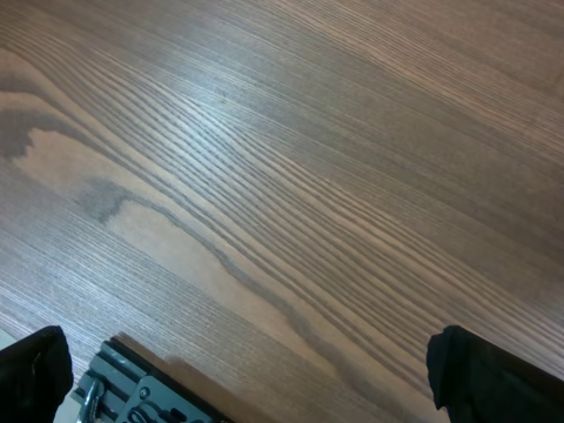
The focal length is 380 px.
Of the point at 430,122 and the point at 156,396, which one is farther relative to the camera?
the point at 430,122

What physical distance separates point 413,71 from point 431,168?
0.095 m

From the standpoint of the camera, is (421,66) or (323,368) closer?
(323,368)

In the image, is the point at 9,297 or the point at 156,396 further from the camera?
the point at 9,297

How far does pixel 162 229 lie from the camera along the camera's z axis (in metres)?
0.363

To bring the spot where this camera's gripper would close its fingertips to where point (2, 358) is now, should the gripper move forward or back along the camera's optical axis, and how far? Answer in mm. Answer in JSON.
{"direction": "back", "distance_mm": 25}

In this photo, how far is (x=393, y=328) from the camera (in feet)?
1.136

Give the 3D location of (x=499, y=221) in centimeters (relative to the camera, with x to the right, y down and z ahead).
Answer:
(19.4, 0.9, 35.3)

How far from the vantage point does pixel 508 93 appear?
0.364 meters

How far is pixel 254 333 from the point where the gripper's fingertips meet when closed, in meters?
0.268

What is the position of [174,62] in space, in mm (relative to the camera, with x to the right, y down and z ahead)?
(-109, -151, 380)

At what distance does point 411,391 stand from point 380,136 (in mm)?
231

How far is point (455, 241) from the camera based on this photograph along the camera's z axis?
352 millimetres

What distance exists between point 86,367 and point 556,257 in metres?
0.442

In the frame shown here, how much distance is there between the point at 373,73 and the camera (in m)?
0.371

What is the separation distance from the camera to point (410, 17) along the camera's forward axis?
375 millimetres

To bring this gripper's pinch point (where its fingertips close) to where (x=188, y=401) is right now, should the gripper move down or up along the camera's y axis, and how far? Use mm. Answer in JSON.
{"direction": "down", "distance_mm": 131}

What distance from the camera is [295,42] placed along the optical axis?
377 millimetres

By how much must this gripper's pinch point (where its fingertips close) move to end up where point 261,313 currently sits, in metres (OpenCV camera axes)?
(-0.012, 0.060, 0.257)

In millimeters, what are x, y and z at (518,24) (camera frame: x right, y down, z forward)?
(221, -176, 370)

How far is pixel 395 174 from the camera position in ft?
1.182

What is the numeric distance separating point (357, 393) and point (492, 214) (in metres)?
0.200

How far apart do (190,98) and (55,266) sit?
21.5 centimetres

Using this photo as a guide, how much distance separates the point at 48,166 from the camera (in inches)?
14.73

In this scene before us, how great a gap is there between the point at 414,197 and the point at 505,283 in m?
0.108
